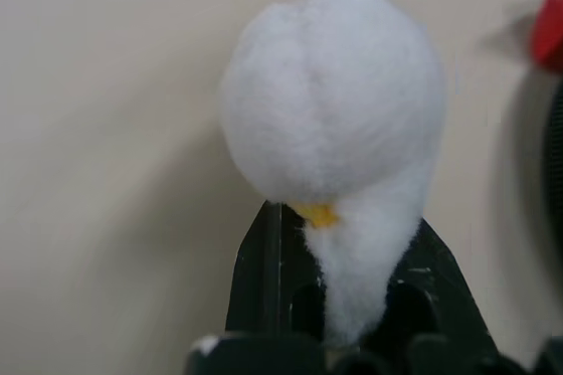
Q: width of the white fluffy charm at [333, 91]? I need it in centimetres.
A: around 3.5 centimetres
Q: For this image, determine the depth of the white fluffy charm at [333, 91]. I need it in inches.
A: around 2.3 inches
